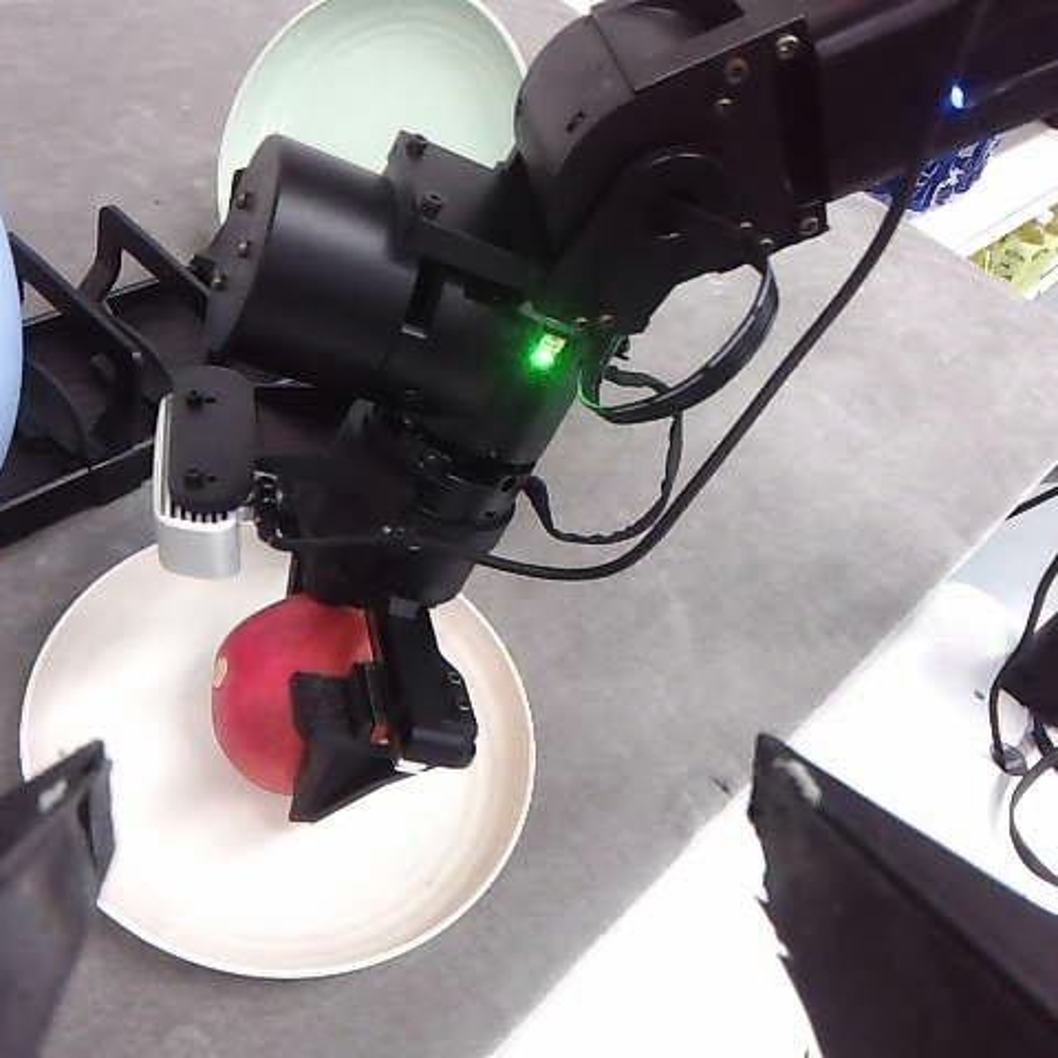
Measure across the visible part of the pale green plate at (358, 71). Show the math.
True span ≈ 17.7 cm
Edges: (230, 117), (520, 60)
Span in the image = sqrt((520 - 230)^2 + (117 - 60)^2) = 296 px
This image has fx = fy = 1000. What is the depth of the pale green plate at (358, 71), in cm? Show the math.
Depth = focal length * true span / span in the image = 1000 * 17.7 / 296 = 59.8 cm
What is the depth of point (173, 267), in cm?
49.7
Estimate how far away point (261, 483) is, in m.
0.29
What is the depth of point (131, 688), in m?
0.41
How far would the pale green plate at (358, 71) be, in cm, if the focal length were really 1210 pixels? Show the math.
Depth = focal length * true span / span in the image = 1210 * 17.7 / 296 = 72.4 cm
